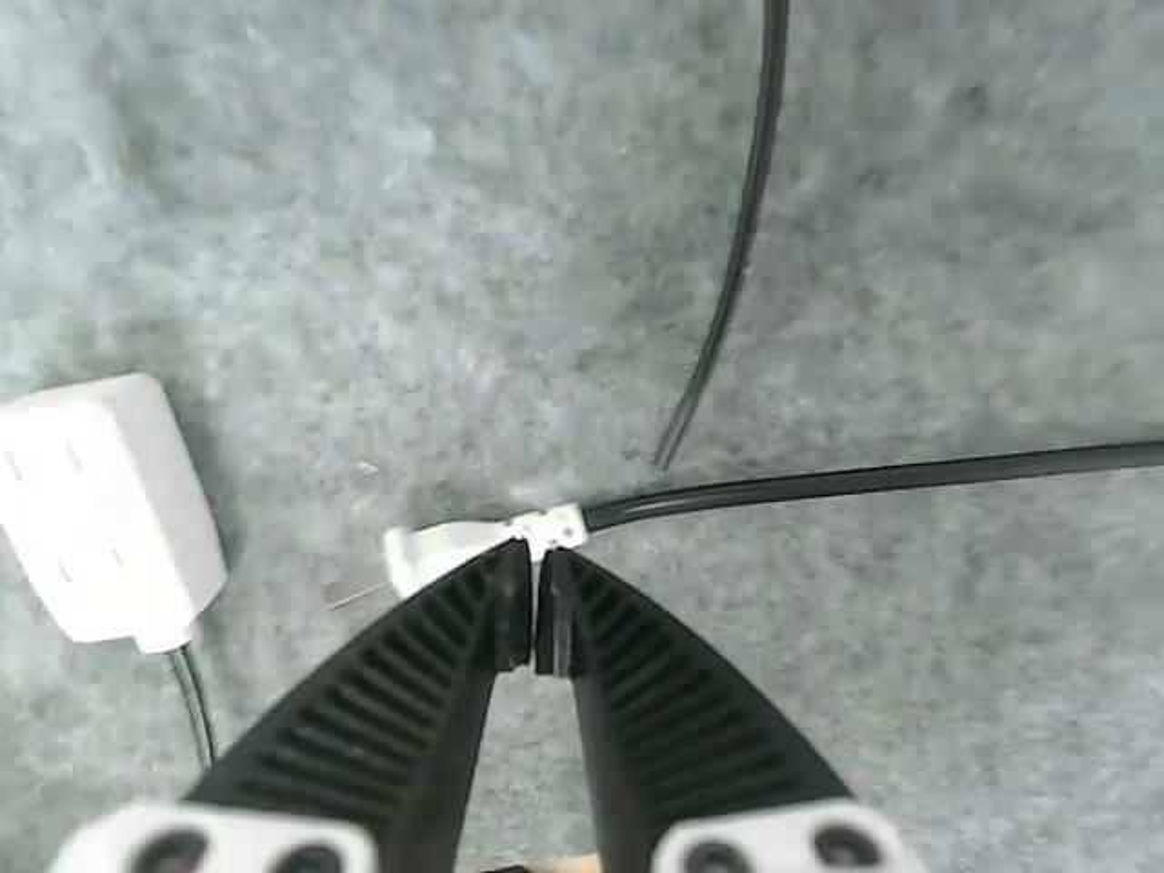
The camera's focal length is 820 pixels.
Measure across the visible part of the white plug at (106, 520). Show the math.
Real span ≈ 5.9 cm
Opposite edges: (58, 390), (155, 651)
Span in pixels = √((155 − 58)² + (651 − 390)²) = 278 px
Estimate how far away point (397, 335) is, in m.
0.160
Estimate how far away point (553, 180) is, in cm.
14.9
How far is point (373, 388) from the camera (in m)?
0.164
